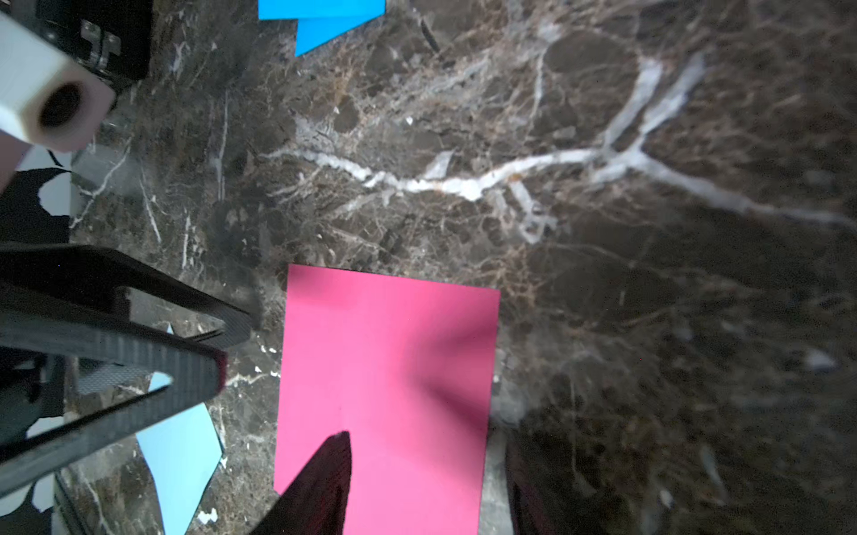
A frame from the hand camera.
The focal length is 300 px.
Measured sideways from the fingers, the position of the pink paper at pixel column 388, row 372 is 1.6 centimetres to the left.
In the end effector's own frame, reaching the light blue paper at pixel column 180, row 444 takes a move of 19.2 centimetres to the left, 12.7 centimetres down and 9.0 centimetres forward.
